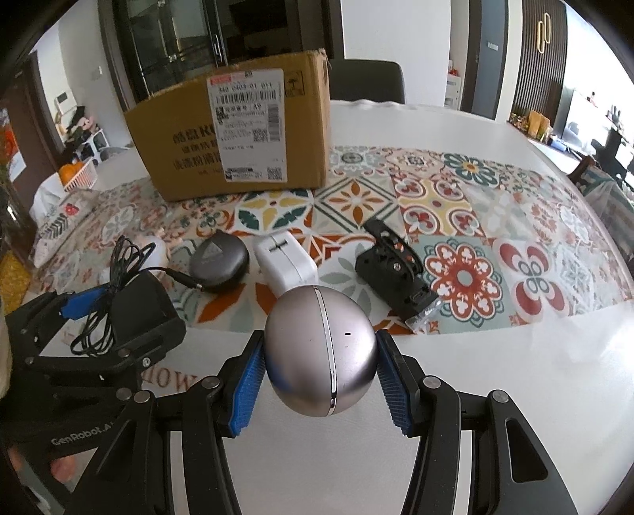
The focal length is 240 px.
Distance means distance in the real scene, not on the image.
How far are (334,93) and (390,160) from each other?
19.94 inches

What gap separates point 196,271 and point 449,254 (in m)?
0.218

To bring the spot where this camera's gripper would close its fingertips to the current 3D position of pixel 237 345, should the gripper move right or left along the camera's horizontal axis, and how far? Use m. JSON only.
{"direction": "left", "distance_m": 0.062}

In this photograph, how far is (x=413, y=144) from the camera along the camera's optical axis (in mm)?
335

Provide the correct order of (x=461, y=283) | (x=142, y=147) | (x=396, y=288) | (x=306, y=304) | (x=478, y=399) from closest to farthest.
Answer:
(x=478, y=399)
(x=306, y=304)
(x=396, y=288)
(x=461, y=283)
(x=142, y=147)

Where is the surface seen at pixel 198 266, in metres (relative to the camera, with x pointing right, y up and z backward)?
(-0.098, 0.005, -0.180)

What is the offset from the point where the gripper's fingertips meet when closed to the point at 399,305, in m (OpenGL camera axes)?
(0.053, 0.014, -0.032)

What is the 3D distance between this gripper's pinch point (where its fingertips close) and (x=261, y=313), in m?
0.069

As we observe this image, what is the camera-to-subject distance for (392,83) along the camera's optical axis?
22.11 inches

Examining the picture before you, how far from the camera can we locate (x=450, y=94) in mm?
2368

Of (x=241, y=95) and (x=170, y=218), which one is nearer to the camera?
(x=241, y=95)

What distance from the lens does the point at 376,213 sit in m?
0.236

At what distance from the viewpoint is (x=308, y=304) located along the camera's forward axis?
0.346 feet

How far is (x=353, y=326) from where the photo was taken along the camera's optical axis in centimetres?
10.1

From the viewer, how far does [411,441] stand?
0.390 feet

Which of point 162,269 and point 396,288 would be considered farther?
point 162,269

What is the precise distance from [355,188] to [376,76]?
60.4 cm

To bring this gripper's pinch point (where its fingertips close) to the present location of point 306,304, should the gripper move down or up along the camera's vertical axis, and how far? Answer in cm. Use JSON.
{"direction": "up", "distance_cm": 2.3}

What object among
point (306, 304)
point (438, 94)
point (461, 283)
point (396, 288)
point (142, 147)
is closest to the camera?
point (306, 304)

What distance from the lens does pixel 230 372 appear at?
81 mm

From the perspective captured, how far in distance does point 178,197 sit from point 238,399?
0.985 feet

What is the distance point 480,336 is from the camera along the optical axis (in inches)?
6.01

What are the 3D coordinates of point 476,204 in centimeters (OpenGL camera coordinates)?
(18.6, 8.2, -24.0)

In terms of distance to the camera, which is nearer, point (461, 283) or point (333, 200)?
point (461, 283)

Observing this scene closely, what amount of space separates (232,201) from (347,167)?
15.0 centimetres

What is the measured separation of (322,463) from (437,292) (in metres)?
0.150

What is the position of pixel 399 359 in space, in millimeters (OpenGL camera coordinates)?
(31, -34, -89)
